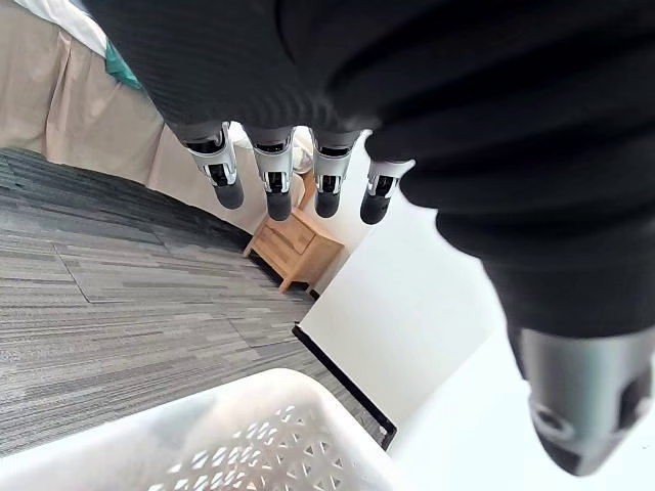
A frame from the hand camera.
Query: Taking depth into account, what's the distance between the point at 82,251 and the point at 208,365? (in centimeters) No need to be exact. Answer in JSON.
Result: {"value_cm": 53}
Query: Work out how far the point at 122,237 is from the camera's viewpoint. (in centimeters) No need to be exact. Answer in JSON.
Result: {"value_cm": 114}
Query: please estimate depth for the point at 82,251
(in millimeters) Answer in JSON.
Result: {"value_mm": 958}
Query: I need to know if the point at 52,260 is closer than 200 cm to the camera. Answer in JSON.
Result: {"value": true}
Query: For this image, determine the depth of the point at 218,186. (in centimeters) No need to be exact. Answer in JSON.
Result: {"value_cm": 16}
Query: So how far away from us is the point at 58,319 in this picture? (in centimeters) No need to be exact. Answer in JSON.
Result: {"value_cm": 74}
